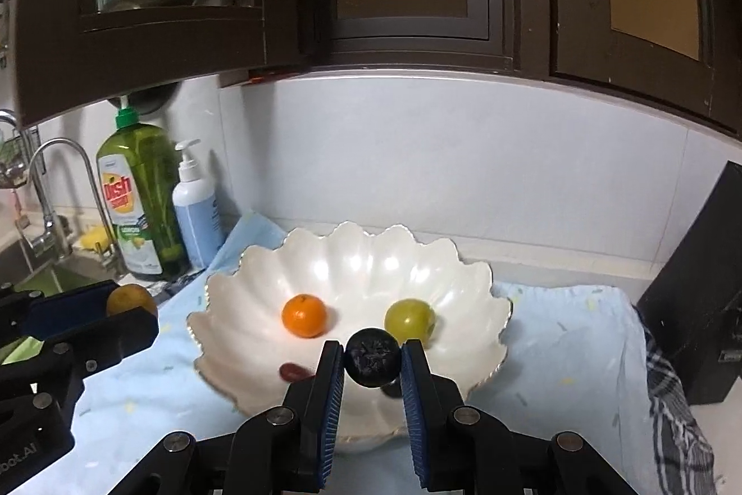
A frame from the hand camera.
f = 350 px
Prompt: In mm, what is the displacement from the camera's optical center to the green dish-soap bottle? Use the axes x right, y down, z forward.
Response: (-294, -121, 351)

